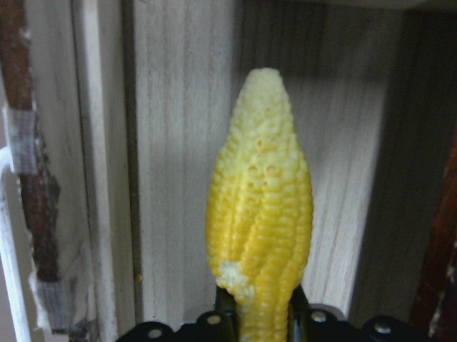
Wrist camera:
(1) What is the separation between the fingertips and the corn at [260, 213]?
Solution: 2.4in
